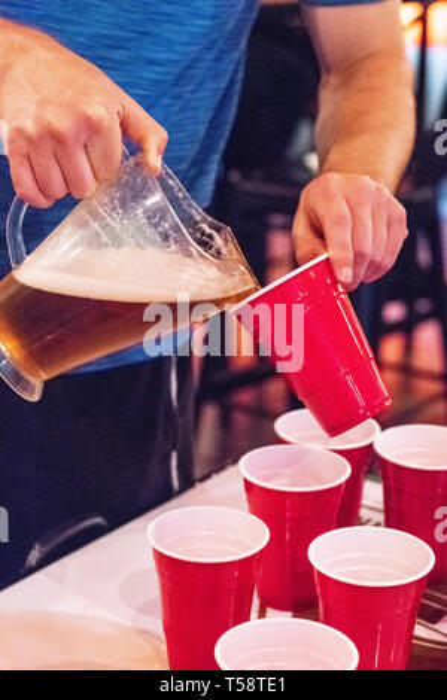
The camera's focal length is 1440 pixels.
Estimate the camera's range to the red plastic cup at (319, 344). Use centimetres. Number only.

103.8

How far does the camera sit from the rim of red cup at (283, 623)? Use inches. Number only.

36.4

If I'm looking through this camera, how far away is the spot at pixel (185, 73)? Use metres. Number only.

1.343

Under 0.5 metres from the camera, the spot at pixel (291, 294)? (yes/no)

No

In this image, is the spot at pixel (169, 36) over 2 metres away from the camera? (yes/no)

No

